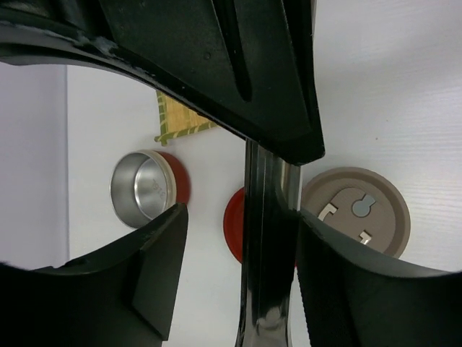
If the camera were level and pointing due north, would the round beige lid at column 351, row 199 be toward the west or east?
East
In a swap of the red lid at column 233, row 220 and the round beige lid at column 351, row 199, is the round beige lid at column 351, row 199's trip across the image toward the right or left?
Left
